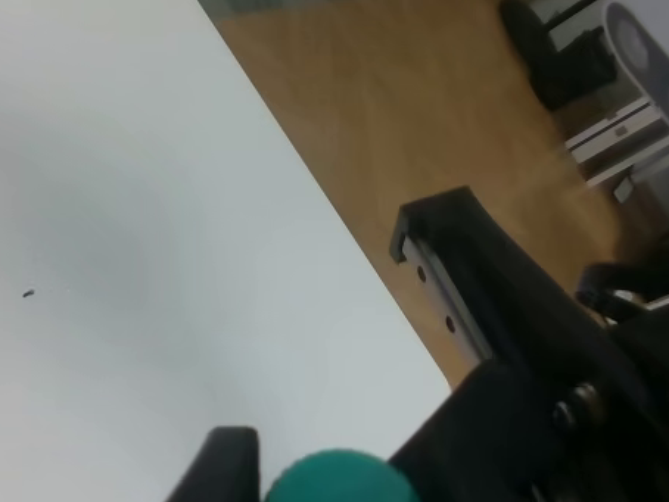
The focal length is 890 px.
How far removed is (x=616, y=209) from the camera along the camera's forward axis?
10.863 feet

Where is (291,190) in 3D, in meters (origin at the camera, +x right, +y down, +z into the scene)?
(-0.032, -0.044, 0.652)

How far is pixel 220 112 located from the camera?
0.631 metres

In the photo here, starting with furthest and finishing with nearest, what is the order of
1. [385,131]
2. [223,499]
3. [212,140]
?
1. [385,131]
2. [212,140]
3. [223,499]

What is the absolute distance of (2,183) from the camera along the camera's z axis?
1.478ft

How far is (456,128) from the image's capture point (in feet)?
8.421

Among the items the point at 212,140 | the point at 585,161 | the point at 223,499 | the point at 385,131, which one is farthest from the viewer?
the point at 585,161

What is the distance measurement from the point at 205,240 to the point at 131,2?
0.183 metres

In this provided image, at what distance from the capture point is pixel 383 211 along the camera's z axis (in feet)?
6.600

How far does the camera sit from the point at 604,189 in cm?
333.9

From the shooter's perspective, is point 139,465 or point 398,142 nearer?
point 139,465

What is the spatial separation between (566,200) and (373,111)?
1002 mm

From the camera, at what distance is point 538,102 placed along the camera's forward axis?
3289mm

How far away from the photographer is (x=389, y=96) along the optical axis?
92.28 inches

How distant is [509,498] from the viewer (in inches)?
3.88

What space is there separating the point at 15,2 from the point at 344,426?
1.061ft

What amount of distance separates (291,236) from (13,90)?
212mm

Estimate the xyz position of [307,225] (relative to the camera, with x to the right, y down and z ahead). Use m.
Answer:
(-0.020, -0.018, 0.646)

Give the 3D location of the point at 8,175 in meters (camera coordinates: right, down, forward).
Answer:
(-0.166, -0.038, 0.456)

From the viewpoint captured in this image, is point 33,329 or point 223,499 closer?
point 223,499

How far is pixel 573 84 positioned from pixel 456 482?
3328 millimetres

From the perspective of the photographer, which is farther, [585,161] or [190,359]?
[585,161]

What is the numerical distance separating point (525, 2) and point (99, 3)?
3.362m
